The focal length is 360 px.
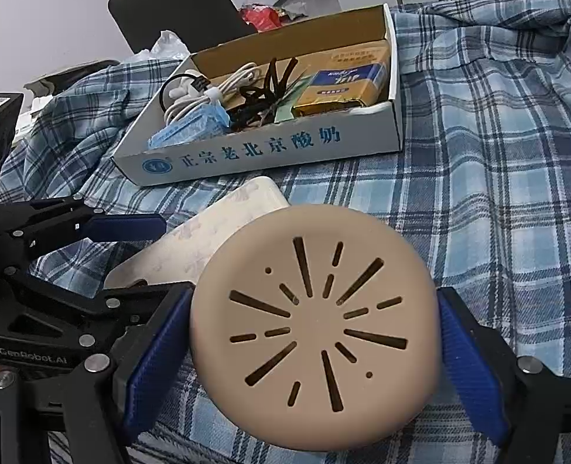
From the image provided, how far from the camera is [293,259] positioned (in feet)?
0.359

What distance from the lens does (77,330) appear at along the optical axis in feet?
0.428

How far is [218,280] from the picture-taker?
108 mm

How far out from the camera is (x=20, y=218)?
0.182 metres

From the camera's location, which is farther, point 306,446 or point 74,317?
point 74,317

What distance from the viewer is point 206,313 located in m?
0.104

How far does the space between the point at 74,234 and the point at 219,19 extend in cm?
107.8

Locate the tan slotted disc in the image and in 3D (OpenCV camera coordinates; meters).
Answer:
(314, 327), at (0.008, 0.028, 0.102)

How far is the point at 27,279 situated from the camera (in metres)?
0.142

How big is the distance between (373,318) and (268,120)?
0.230 metres

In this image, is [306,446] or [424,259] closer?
[306,446]

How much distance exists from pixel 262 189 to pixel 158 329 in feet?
0.504

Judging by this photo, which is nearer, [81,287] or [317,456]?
[317,456]

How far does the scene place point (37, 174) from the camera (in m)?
0.378

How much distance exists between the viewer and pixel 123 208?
31.1 centimetres

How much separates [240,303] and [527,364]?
0.266 feet

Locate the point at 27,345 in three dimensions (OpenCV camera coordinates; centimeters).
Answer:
(-10.3, 4.8, 11.2)

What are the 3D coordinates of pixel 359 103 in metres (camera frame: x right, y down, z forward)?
(0.047, -0.082, 0.217)
